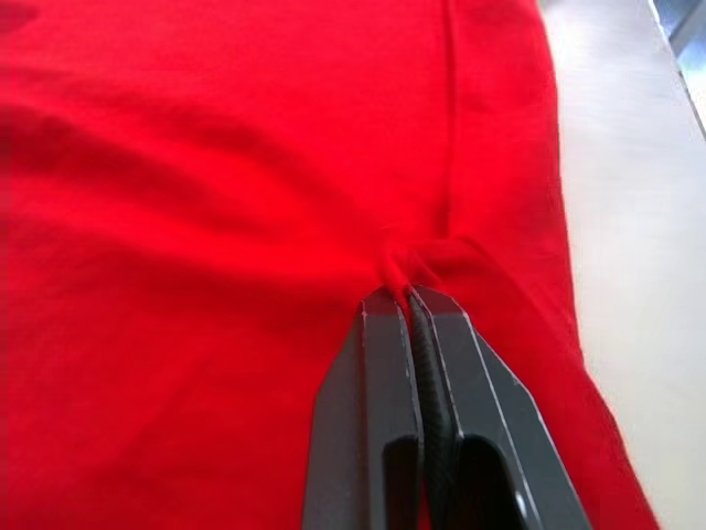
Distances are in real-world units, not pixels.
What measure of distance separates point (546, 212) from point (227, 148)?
0.11m

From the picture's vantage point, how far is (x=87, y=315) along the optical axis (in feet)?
0.39

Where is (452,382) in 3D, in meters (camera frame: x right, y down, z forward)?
(0.015, 0.017, 0.063)

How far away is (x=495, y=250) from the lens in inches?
4.61

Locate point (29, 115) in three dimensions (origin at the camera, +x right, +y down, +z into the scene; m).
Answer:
(-0.125, -0.058, 0.166)

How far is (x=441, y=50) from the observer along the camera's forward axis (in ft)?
0.67

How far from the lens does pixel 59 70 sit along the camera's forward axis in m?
0.19

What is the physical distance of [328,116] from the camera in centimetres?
17.0

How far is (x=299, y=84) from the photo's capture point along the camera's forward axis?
0.607 feet

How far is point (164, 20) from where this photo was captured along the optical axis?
0.710 ft

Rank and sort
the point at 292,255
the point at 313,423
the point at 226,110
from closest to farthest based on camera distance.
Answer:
the point at 313,423 → the point at 292,255 → the point at 226,110

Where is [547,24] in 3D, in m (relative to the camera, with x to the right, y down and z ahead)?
(0.102, -0.125, 0.224)

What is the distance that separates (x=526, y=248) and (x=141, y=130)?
0.14 meters

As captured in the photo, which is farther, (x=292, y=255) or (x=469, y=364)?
(x=292, y=255)

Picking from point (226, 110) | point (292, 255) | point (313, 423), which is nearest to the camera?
point (313, 423)

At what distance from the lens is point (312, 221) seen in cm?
13.1

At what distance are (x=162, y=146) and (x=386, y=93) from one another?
0.09m

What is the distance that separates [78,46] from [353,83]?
0.13 m

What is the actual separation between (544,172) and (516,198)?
0.065 feet

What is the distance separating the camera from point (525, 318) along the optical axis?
0.339 feet

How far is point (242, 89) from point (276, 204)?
7.3 centimetres

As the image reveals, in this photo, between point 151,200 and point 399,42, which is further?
point 399,42

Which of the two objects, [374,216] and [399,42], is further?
[399,42]
